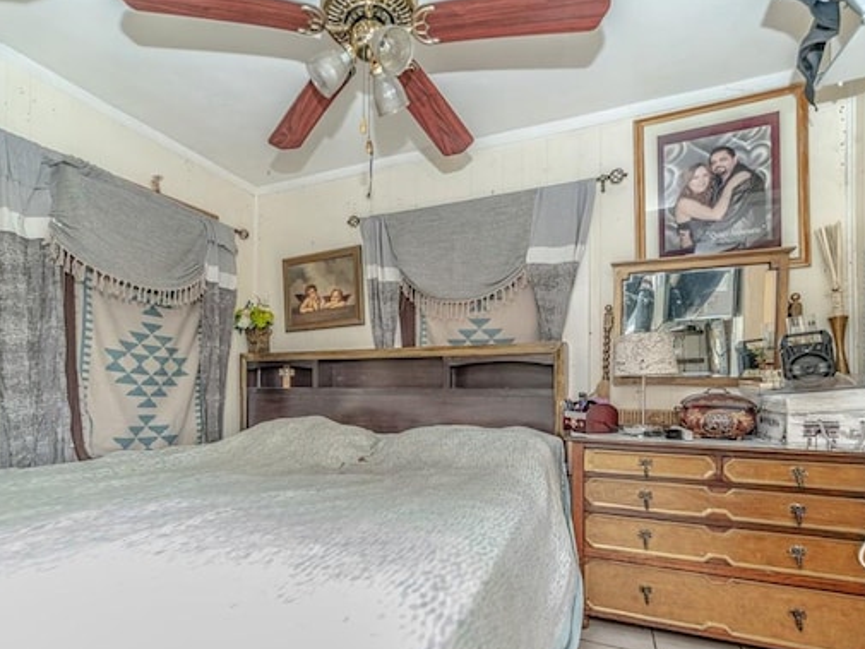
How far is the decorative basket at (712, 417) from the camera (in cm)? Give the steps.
Edge pixels: (677, 412), (757, 416)
Physical span ≈ 34.6 cm
Span in pixels = sqrt((757 - 677)^2 + (416 - 412)^2) = 80 px
Focal length ≈ 450 px
Depth = focal length * physical span / span in pixels = 450 * 34.6 / 80 = 194.6 cm
